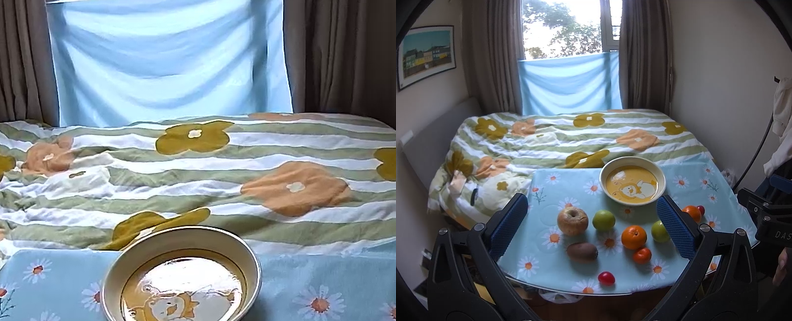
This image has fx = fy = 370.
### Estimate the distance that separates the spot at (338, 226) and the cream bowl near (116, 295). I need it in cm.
55.8 centimetres

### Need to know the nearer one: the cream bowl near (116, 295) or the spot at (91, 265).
the cream bowl near (116, 295)

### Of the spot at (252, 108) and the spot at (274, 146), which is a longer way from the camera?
the spot at (252, 108)

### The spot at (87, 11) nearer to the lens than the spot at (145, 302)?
nope

